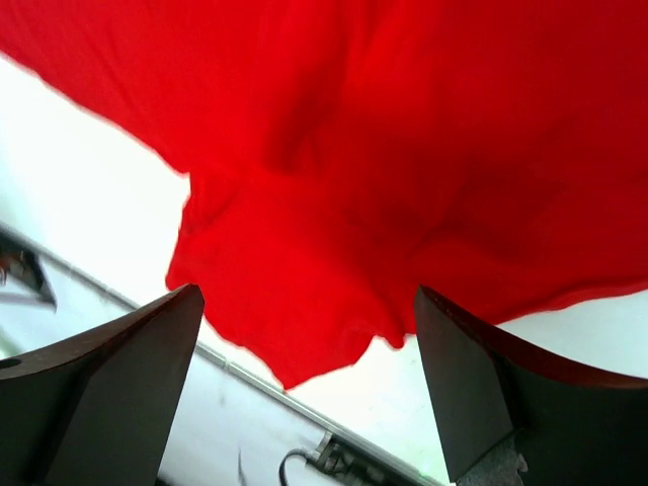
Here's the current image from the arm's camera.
Prompt: Estimate the real-world distance between the table edge rail @ (303, 409) and point (456, 138). In centimeters, please.
Response: 31.2cm

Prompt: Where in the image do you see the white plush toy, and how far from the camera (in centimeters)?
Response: not in view

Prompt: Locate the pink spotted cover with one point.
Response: no pink spotted cover in this image

